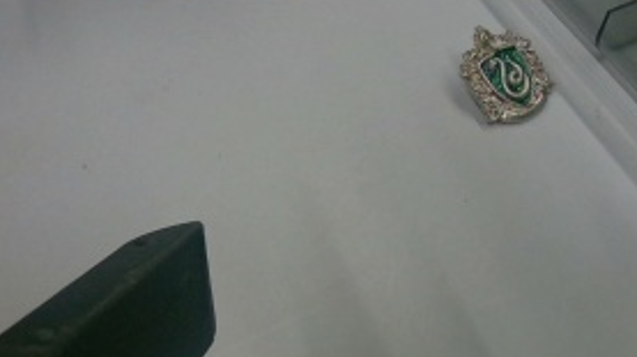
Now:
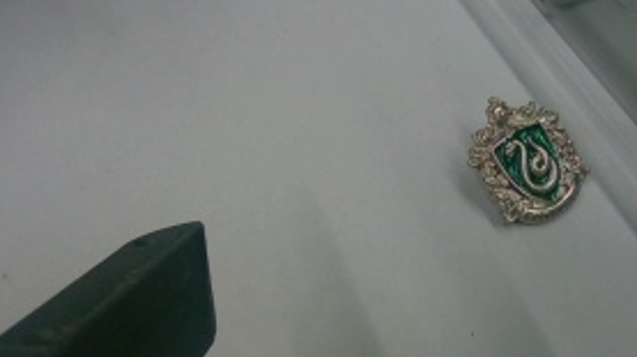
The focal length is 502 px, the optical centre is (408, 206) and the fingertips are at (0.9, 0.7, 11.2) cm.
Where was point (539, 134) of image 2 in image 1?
[515, 54]
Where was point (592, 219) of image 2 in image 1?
[557, 121]
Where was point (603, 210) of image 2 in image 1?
[566, 113]
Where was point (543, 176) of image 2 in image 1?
[519, 85]
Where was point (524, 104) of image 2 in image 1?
[503, 32]
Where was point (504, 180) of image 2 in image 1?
[488, 88]
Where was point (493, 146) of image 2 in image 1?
[479, 62]
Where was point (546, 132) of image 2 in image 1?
[520, 53]
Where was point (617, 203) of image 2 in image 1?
[576, 108]
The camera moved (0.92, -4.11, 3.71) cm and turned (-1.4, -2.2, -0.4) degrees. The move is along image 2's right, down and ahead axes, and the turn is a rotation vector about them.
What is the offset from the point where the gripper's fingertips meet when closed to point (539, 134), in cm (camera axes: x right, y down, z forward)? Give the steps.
Match in image 1: (515, 54)
Lens distortion: small
Corrected for the turn = (515, 54) rotated by (1.4, 2.2, 0.4) degrees = (537, 40)
Parallax in y = 40 − 134 = -94 px
Pixels from centre = 40 − 206 = -166 px
Depth = (focal length × move down − pixels from centre × move ahead) / parallax = (502 × (-4.11) − (-166) × 3.71) / (-94) = (-2063.22 − (-615.86)) / (-94) = -1447.36 / (-94) = 15.4 cm
Right of the camera = (x − centre x) × depth / focal length = (539 − 408) × 15.4 / 502 = 4.0 cm
Down from the camera = (y − centre y) × depth / focal length = (134 − 206) × 15.4 / 502 = -2.2 cm
From the fingertips = (right, down, depth) − fingertips = (4.0, -2.2, 15.4) − (0.9, 0.7, 11.2) = (3.1, -2.9, 4.2) cm
If I closed now, would that point be between the fingertips? no
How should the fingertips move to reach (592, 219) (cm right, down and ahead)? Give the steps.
Match in image 1: (557, 121)
Lens distortion: small
Corrected for the turn = (557, 121) rotated by (1.4, 2.2, 0.4) degrees = (580, 108)
Parallax in y = 108 − 219 = -111 px
Pixels from centre = 108 − 206 = -98 px
Depth = (focal length × move down − pixels from centre × move ahead) / parallax = (502 × (-4.11) − (-98) × 3.71) / (-111) = (-2063.22 − (-363.58)) / (-111) = -1699.64 / (-111) = 15.3 cm
Right of the camera = (x − centre x) × depth / focal length = (592 − 408) × 15.3 / 502 = 5.6 cm
Down from the camera = (y − centre y) × depth / focal length = (219 − 206) × 15.3 / 502 = 0.4 cm
From the fingertips = (right, down, depth) − fingertips = (5.6, 0.4, 15.3) − (0.9, 0.7, 11.2) = (4.7, -0.3, 4.1) cm
If I closed now, would that point be between the fingertips? no
